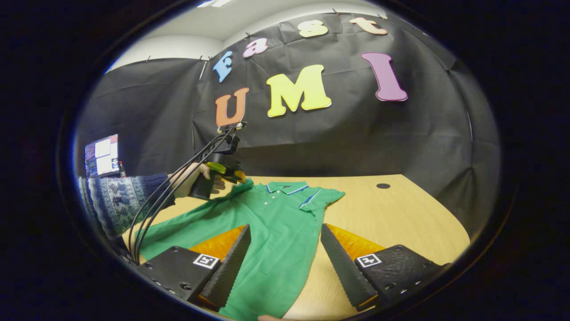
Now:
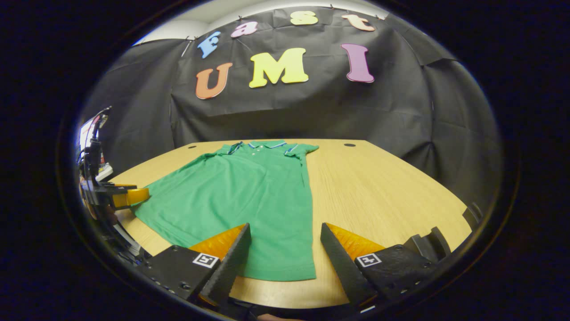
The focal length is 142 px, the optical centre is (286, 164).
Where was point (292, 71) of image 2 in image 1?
[312, 95]
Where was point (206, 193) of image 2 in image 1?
hidden
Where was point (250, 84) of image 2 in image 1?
[269, 113]
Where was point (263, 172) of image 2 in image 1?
[265, 237]
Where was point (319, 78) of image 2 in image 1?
[343, 102]
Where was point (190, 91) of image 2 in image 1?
[210, 119]
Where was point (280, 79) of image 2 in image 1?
[300, 106]
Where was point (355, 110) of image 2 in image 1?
[389, 138]
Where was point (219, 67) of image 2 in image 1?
[236, 93]
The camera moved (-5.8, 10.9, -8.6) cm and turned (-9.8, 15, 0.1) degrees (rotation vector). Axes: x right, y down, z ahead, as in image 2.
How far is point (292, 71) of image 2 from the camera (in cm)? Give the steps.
In image 1: (312, 95)
Lens distortion: too large to triangulate
Depth ~ 63.9 cm
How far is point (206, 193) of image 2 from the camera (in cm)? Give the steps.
In image 1: hidden, so can't triangulate
Depth ~ 25.5 cm
